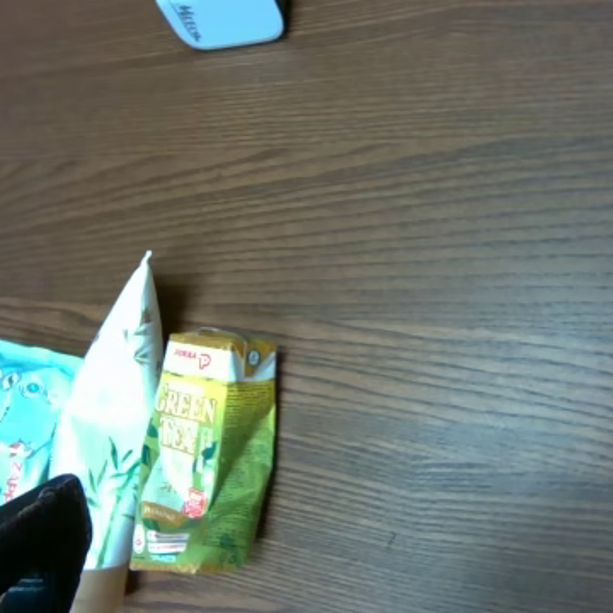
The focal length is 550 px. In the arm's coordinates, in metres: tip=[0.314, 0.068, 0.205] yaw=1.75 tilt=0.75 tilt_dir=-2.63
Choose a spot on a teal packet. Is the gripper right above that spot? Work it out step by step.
Teal packet: at (26, 385)
Where the gripper would land: (468, 473)
Gap right in the picture ~ -0.285 m
Gap up in the picture ~ 0.051 m
Picture right, in the arm's axes = (cos(yaw), sin(yaw)) = (cos(1.75), sin(1.75)) = (-0.178, 0.984)
Picture up, in the arm's axes = (-sin(yaw), cos(yaw)) = (-0.984, -0.178)
Move = gap right * picture right + gap up * picture up = -0.285 * (-0.178, 0.984) + 0.051 * (-0.984, -0.178) = (0.001, -0.290) m
Goal = tip + move = (0.314, 0.068) + (0.001, -0.290) = (0.315, -0.222) m
Distance to move = sqrt(0.001**2 + (-0.290)**2) = 0.290 m
Lined up (within 0.02 m)? 0.290 >= 0.02, so no
